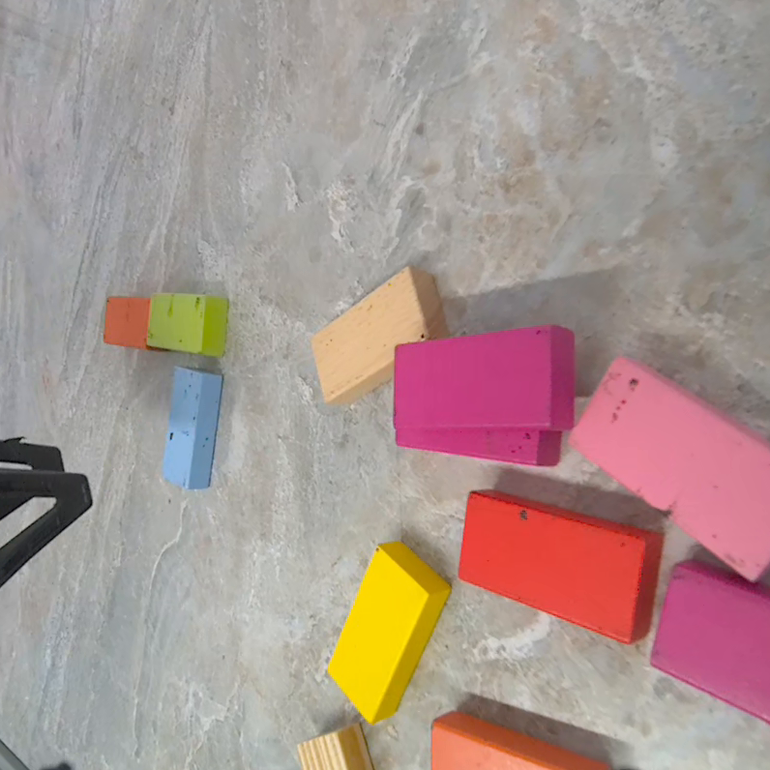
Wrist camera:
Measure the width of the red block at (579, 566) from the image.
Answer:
around 31 mm
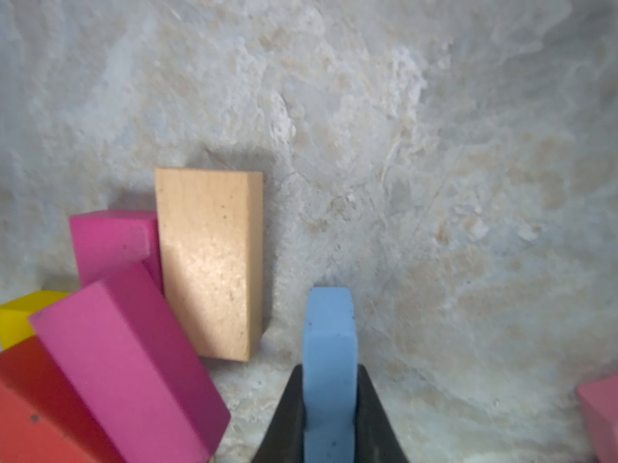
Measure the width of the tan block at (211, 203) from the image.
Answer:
around 32 mm
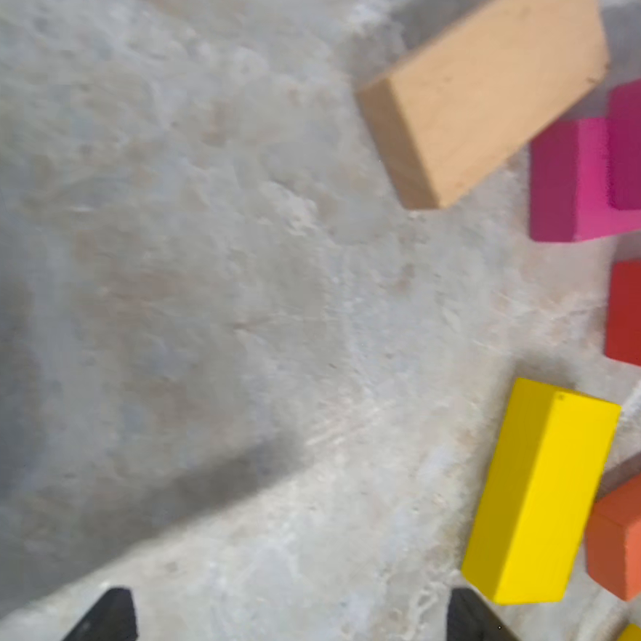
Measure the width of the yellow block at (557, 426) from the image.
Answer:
around 33 mm
